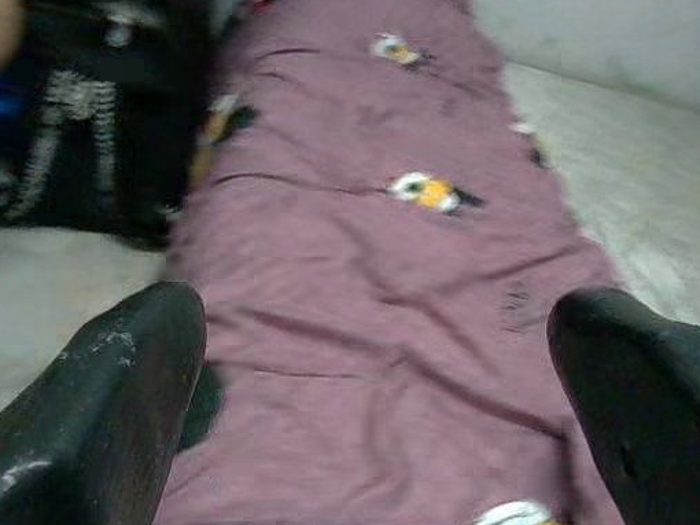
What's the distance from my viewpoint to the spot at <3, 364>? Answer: about 85.7 centimetres
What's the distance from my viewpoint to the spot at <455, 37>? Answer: about 116.6 centimetres
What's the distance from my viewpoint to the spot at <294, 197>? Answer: about 66.0 centimetres
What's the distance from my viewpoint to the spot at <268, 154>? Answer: about 72.2 centimetres
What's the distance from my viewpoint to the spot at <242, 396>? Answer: about 42.7 centimetres
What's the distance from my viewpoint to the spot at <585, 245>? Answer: about 71.5 centimetres
